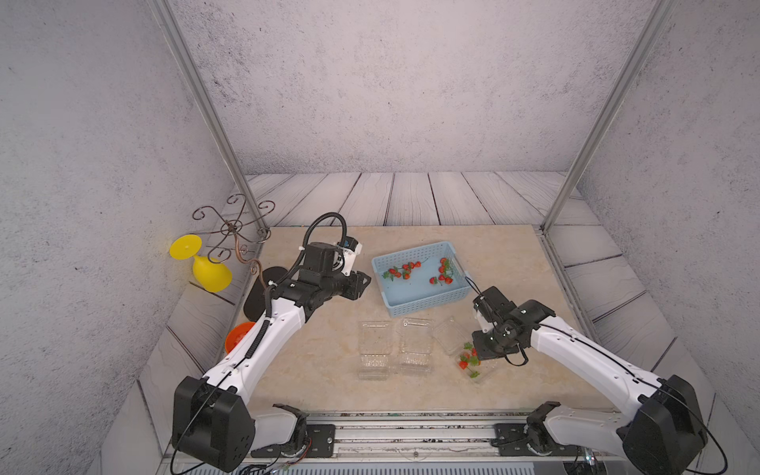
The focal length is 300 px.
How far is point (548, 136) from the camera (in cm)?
97.5
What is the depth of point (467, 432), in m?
0.773
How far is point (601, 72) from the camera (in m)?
0.836
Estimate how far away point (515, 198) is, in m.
1.170
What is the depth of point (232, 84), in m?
0.854
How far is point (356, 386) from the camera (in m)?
0.834
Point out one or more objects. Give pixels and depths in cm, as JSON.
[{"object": "dark wire jewellery stand", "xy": [234, 225], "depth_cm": 80.2}, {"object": "yellow plastic goblet", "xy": [211, 274], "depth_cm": 78.9}, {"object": "aluminium base rail", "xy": [390, 433], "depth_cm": 76.0}]
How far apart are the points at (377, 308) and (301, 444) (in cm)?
43.1
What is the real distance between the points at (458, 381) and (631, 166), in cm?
77.3
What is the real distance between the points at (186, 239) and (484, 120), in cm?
91.3
